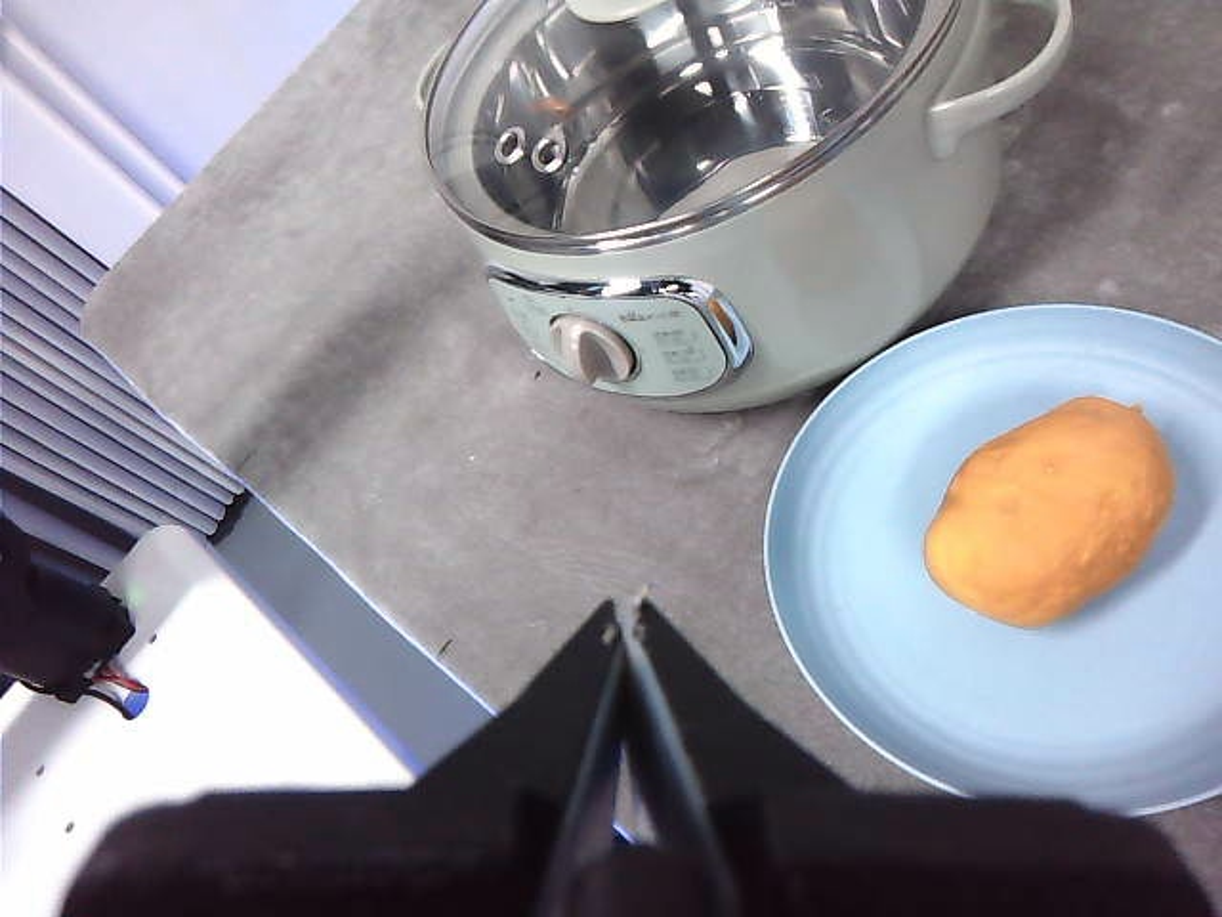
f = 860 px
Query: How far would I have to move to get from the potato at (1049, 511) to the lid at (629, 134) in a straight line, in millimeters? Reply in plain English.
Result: approx 304 mm
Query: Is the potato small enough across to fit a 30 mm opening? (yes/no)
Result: No
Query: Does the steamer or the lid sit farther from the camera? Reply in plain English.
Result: Probably the lid.
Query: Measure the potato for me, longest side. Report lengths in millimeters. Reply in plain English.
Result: It's 89 mm long.
